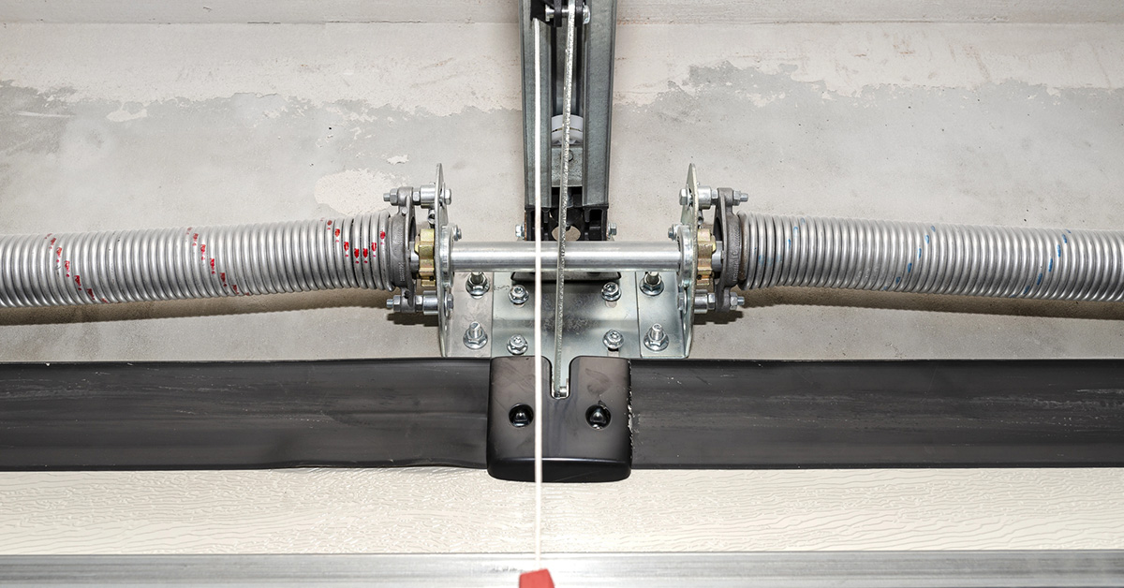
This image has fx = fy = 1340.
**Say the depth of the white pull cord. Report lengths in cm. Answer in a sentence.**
The range from the camera to the white pull cord is 100.6cm.

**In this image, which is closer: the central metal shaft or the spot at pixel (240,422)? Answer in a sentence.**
Between the central metal shaft and the spot at pixel (240,422), the one closer to the camera is the spot at pixel (240,422).

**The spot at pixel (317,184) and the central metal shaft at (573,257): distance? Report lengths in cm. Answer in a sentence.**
The real-world distance between the spot at pixel (317,184) and the central metal shaft at (573,257) is approximately 46.1cm.

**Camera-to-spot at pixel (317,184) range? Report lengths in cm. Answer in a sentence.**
The spot at pixel (317,184) sits 158.6cm from the camera.

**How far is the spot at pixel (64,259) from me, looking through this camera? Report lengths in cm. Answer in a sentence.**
The estimated depth of the spot at pixel (64,259) from the camera is 126.7cm.

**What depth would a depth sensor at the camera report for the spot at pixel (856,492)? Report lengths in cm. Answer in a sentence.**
The distance between the lens and the spot at pixel (856,492) is 102.7cm.

